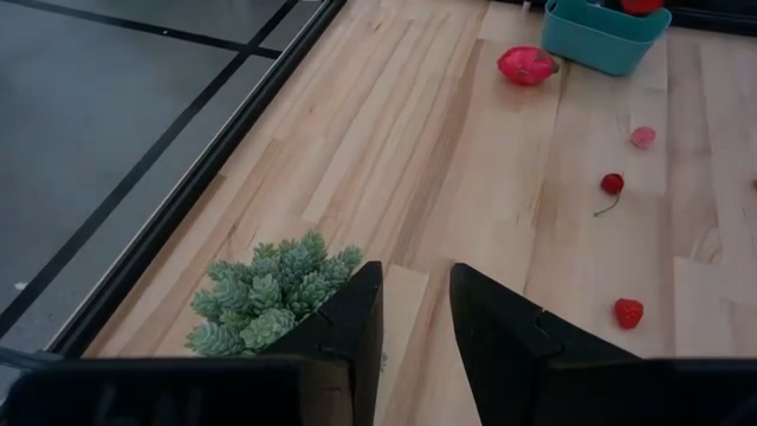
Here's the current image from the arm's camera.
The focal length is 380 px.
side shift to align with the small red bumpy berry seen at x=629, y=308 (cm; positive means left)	-22.0
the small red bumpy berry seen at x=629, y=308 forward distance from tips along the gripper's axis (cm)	20.6
